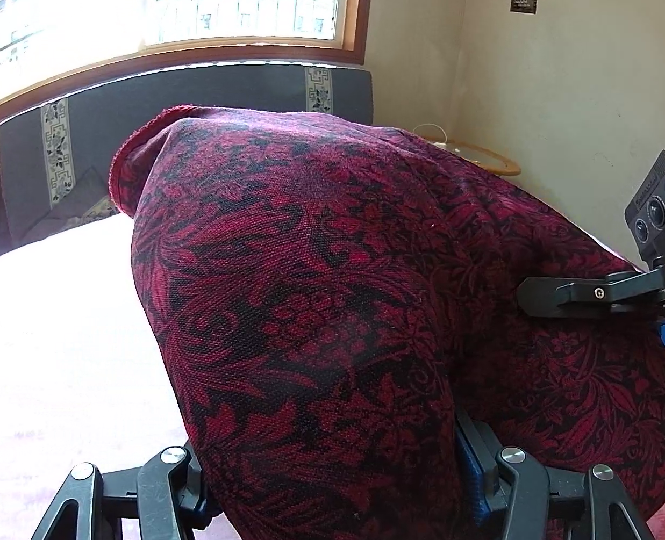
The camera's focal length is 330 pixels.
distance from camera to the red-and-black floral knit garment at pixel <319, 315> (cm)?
8.3
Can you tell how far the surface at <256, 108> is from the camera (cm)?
109.8
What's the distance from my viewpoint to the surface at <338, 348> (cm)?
8.0
